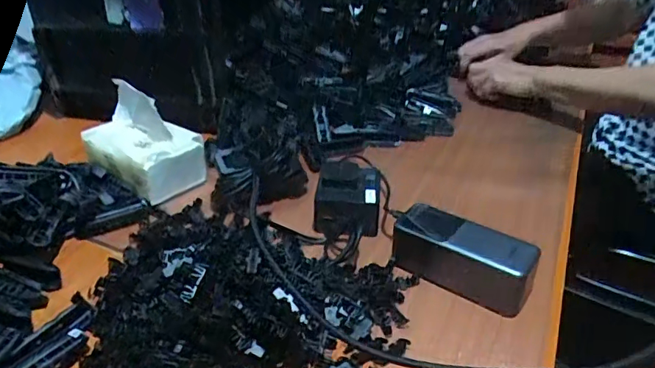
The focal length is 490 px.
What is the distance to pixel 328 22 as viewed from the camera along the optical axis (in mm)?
1078

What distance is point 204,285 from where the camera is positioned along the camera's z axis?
395 millimetres

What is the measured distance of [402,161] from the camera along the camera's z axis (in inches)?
27.12

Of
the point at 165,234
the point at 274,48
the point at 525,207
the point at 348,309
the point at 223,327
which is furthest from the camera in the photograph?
the point at 274,48

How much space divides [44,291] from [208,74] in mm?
387

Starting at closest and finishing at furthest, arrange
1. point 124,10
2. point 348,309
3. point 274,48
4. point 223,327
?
point 223,327 < point 348,309 < point 124,10 < point 274,48

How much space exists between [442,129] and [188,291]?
530 mm

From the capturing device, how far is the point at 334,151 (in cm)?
72.1

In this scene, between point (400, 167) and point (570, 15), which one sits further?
point (570, 15)

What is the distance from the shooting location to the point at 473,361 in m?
0.409

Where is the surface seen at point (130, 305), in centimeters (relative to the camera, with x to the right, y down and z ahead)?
(-16.8, 10.3, 42.2)

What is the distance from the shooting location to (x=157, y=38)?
2.404ft

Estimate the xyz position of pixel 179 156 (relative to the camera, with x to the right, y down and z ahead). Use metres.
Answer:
(-0.180, -0.034, 0.603)

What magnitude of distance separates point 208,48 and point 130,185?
0.821 ft

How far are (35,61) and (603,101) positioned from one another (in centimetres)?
92.8

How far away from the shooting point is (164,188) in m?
0.599

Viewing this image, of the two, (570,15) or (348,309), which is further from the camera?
(570,15)

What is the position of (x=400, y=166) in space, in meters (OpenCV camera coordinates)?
(0.100, -0.024, 0.677)

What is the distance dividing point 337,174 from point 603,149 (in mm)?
579

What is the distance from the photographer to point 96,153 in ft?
2.047

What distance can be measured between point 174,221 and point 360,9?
0.820 m

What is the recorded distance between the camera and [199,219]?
1.842 feet

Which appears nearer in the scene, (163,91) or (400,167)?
(400,167)
